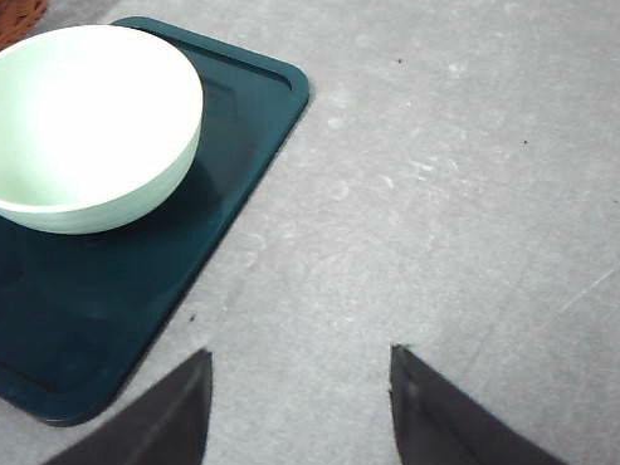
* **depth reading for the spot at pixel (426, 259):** 32.4 cm
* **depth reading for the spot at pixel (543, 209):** 34.4 cm
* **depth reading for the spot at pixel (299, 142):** 36.9 cm
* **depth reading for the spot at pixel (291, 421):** 27.4 cm
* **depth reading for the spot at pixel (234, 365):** 28.8 cm
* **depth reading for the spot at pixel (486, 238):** 33.2 cm
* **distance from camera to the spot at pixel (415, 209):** 34.2 cm
